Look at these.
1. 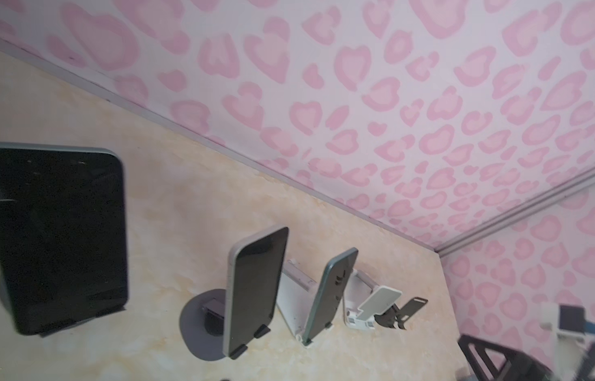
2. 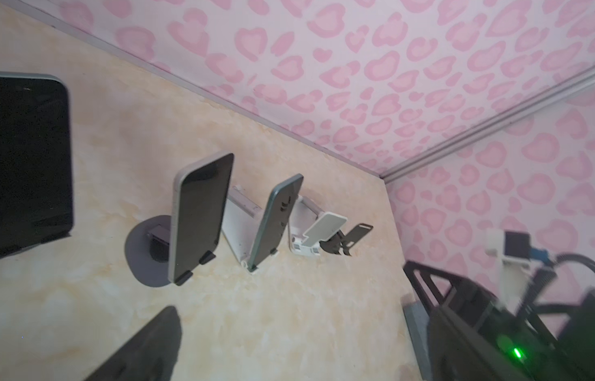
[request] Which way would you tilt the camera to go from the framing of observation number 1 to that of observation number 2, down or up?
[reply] down
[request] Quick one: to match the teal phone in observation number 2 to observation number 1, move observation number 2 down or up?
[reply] down
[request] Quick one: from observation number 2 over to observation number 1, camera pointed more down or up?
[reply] up
